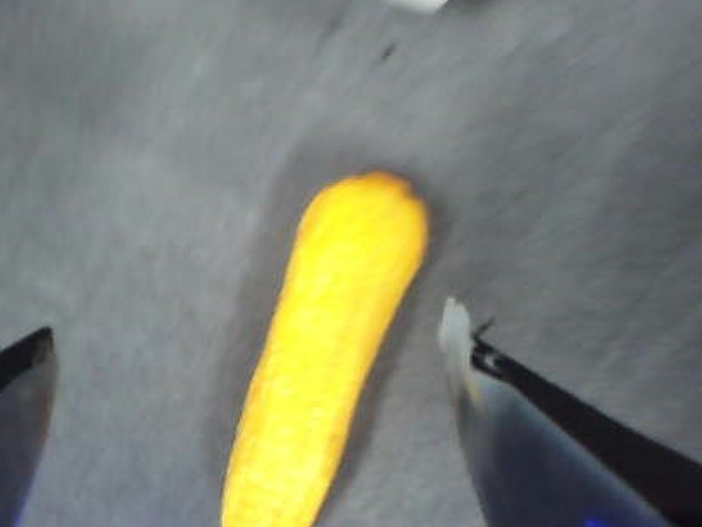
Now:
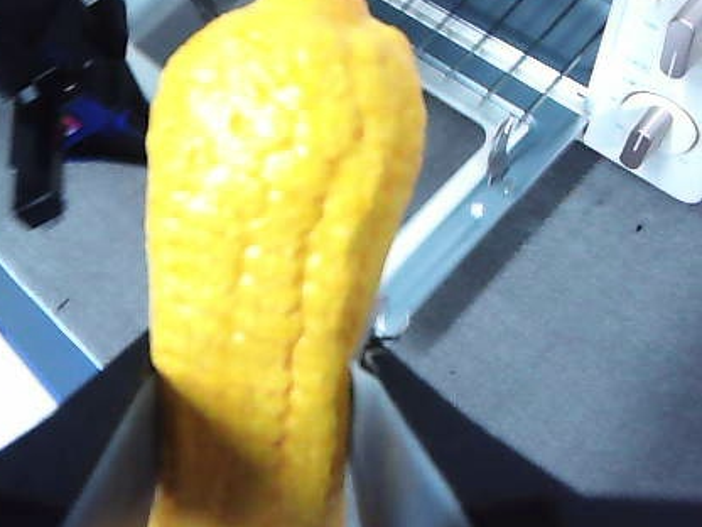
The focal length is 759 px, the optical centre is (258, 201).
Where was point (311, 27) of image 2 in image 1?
moved
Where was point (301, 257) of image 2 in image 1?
moved
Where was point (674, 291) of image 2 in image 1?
[446, 127]
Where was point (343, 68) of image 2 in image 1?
moved
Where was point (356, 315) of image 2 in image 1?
moved
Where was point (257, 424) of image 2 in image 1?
moved
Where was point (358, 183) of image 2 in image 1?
moved
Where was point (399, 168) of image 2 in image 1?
moved
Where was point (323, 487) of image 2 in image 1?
moved
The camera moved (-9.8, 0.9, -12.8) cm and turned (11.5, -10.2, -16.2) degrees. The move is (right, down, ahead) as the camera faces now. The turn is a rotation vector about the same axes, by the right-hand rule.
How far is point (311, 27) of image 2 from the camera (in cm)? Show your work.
Same point in image 1: it moved, so can't triangulate
Estimated depth ≈ 9.5 cm
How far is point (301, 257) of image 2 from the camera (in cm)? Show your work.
Same point in image 1: it moved, so can't triangulate
Estimated depth ≈ 9.8 cm
